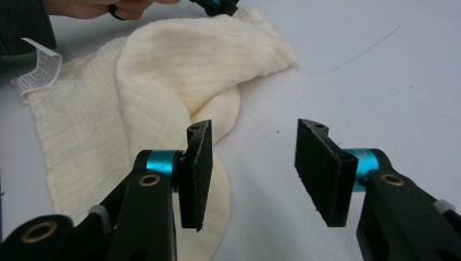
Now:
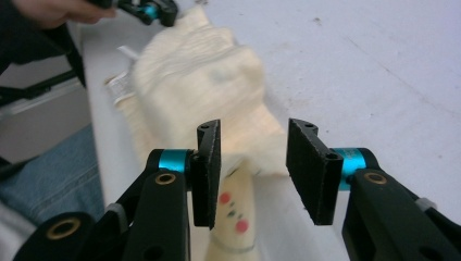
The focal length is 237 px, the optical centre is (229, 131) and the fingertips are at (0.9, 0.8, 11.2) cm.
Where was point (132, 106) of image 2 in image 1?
[38, 95]
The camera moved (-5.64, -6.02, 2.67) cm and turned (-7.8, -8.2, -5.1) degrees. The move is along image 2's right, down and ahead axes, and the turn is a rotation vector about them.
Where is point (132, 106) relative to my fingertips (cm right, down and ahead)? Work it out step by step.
In image 1: (38, 95)
Lens distortion: small
With the camera's turn undone = (38, 95) rotated by (7.8, 8.2, 5.1) degrees = (88, 52)
Disparity in y = 52 − 106 = -54 px
Pixels from centre = 52 − 131 = -79 px
Depth = (focal length × move down − pixels from centre × move ahead) / disparity = (237 × (-6.02) − (-79) × 2.67) / (-54) = (-1426.74 − (-210.93)) / (-54) = -1215.81 / (-54) = 22.5 cm
Right of the camera ≈ -9.4 cm
Down from the camera ≈ -2.4 cm
Offset = (right, down, depth) − fingertips = (-9.4, -2.4, 22.5) − (0.9, 0.8, 11.2) = (-10.3, -3.2, 11.3) cm
Between the fingers? no
